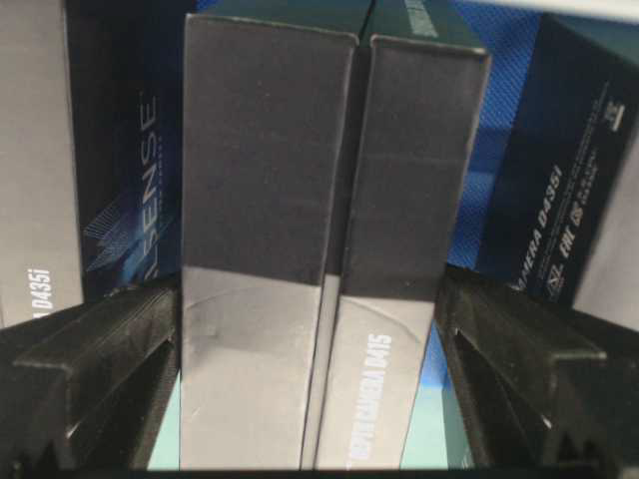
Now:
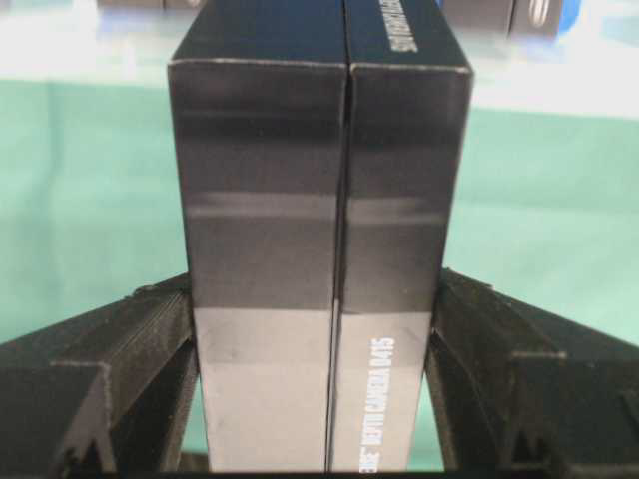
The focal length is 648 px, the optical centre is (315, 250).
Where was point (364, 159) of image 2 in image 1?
moved
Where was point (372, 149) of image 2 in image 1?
moved
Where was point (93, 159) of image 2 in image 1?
out of view
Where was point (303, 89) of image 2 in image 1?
moved
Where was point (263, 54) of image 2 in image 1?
moved
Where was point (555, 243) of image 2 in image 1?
out of view
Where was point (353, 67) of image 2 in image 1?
moved
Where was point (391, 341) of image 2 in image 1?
moved
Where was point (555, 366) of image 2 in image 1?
on the gripper
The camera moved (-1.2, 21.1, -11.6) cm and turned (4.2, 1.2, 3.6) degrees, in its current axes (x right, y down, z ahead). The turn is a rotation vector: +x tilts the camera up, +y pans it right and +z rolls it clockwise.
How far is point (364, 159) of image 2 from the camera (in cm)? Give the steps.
In image 1: it moved, so can't triangulate
Estimated depth ~ 11.4 cm
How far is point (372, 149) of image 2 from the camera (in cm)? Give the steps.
In image 1: it moved, so can't triangulate
Estimated depth ~ 11.3 cm
